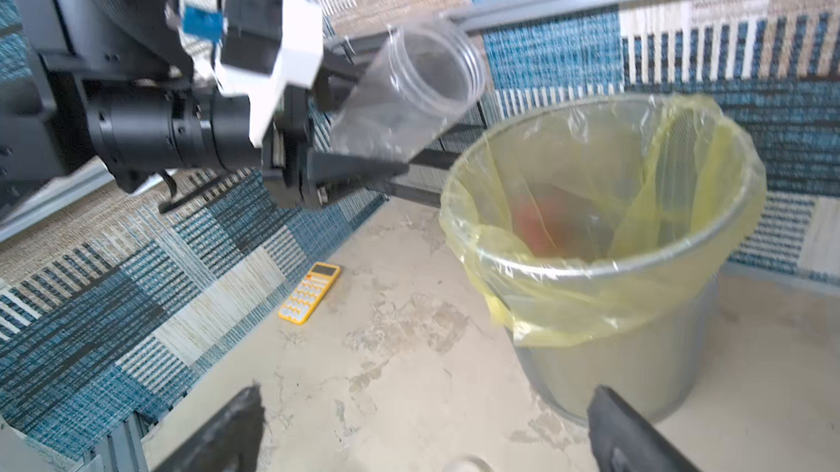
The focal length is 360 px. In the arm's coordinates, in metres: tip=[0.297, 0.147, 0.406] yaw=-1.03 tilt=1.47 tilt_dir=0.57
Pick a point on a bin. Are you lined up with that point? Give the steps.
Bin: at (614, 265)
Where the gripper would land if lowered straight down: below the image
Gap right in the image ≈ 0.096 m
Gap up in the image ≈ 0.133 m
Image right, in the arm's axes = (cos(yaw), sin(yaw)) = (cos(-1.03), sin(-1.03)) = (0.515, -0.857)
Image up, in the arm's axes = (-sin(yaw), cos(yaw)) = (0.857, 0.515)
Move = gap right * image right + gap up * image up = 0.096 * (0.515, -0.857) + 0.133 * (0.857, 0.515) = (0.163, -0.014) m
Target = tip + move = (0.297, 0.147) + (0.163, -0.014) = (0.460, 0.133) m
Length of the move = sqrt(0.163^2 + (-0.014)^2) = 0.164 m
Lined up (within 0.02 m)? 0.164 >= 0.02, so no
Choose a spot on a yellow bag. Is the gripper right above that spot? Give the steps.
Yellow bag: at (686, 154)
Where the gripper would land if lowered straight down: below the image
Gap right in the image ≈ 0.224 m
Gap up in the image ≈ 0.277 m
Image right, in the arm's axes = (cos(yaw), sin(yaw)) = (cos(-1.03), sin(-1.03)) = (0.515, -0.857)
Image up, in the arm's axes = (-sin(yaw), cos(yaw)) = (0.857, 0.515)
Move = gap right * image right + gap up * image up = 0.224 * (0.515, -0.857) + 0.277 * (0.857, 0.515) = (0.353, -0.049) m
Target = tip + move = (0.297, 0.147) + (0.353, -0.049) = (0.650, 0.098) m
Length of the move = sqrt(0.353^2 + (-0.049)^2) = 0.356 m
Lined up (within 0.02 m)? 0.356 >= 0.02, so no
